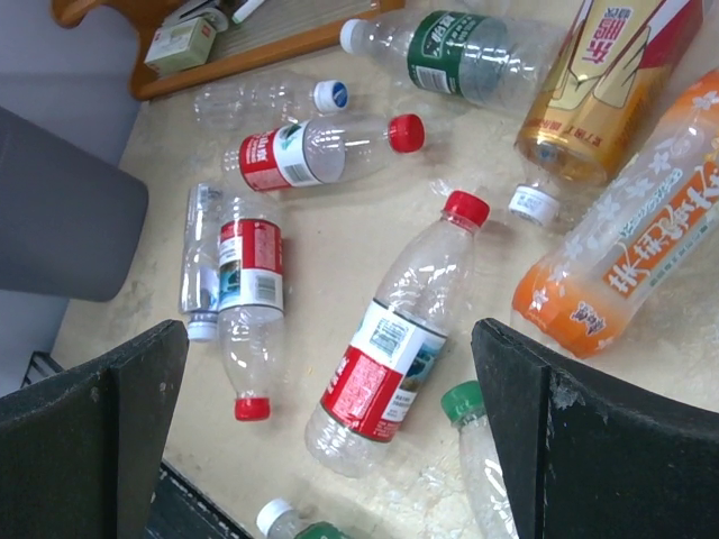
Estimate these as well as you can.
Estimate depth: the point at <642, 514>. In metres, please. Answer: 0.070 metres
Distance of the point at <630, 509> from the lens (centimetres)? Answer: 7.3 centimetres
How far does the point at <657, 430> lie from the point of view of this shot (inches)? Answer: 2.6 inches
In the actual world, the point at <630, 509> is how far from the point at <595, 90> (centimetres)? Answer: 29.5 centimetres
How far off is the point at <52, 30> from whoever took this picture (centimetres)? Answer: 72.2 centimetres
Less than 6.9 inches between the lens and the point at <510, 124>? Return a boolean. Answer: false
